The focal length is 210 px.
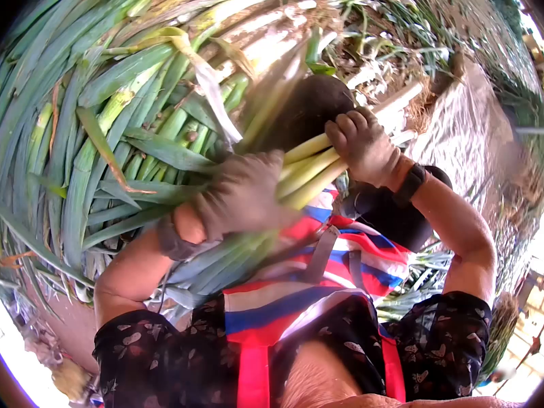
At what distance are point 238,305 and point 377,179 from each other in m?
0.262

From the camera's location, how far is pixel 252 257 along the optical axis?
30.8cm

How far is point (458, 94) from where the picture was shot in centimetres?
69.3

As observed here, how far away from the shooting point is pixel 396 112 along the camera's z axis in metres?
0.315

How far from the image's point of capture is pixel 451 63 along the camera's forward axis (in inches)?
25.59

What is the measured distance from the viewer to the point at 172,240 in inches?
7.93

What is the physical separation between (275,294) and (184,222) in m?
0.141

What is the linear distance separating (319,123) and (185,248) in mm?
275

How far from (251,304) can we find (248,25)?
41.0 centimetres

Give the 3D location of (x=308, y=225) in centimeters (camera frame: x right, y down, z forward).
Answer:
(6.1, 3.7, 34.9)

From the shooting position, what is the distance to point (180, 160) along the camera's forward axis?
0.270 m

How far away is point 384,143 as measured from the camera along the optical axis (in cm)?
26.9

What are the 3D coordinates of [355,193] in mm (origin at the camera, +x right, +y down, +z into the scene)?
(329, -41, 779)

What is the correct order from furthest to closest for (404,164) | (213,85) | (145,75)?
1. (404,164)
2. (213,85)
3. (145,75)

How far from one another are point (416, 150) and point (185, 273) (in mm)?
995

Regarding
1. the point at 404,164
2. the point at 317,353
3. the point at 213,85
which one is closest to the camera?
the point at 317,353

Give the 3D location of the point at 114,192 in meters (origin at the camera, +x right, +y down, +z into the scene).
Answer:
(-0.214, -0.014, 0.224)

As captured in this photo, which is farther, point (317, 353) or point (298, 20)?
point (298, 20)

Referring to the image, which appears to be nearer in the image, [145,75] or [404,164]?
[145,75]

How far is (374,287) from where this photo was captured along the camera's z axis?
1.168ft

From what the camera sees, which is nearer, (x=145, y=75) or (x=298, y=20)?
(x=145, y=75)

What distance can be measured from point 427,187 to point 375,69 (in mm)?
691

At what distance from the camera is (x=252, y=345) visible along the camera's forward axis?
0.525 feet
